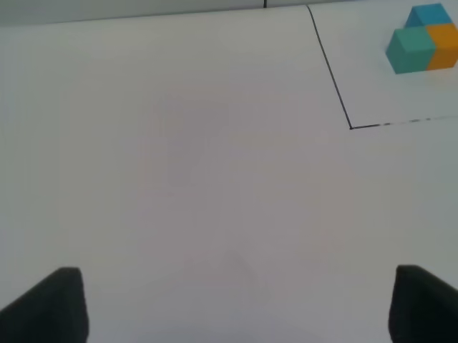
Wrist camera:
- true width of the teal cube at 411,49: 0.06 meters
- straight-line distance the blue block at 425,14 to the teal cube at 411,49: 0.06 meters
- viewer distance to the orange cube at 444,33: 0.51 meters
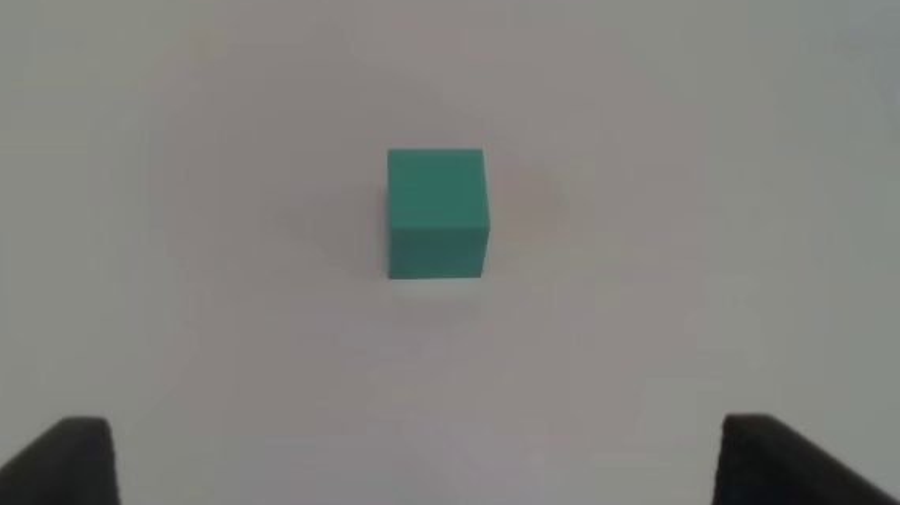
- viewer distance to the teal cube at 440,218: 0.36 meters
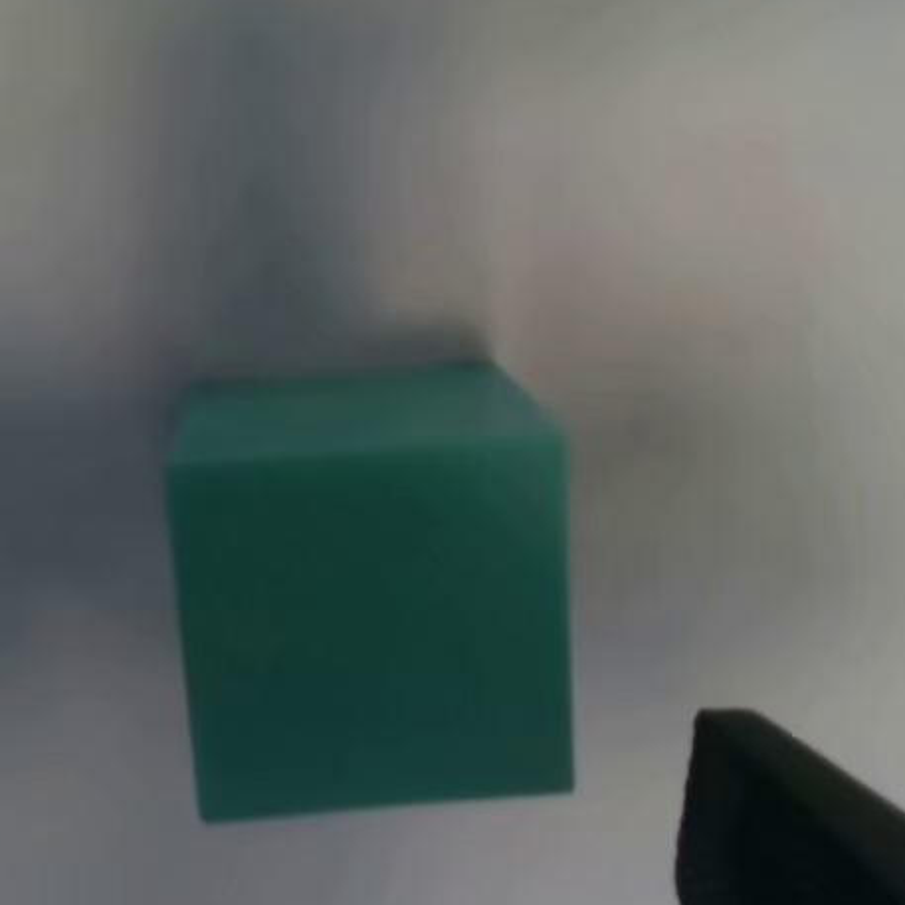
- viewer distance to the teal cube at 371,521: 0.12 meters
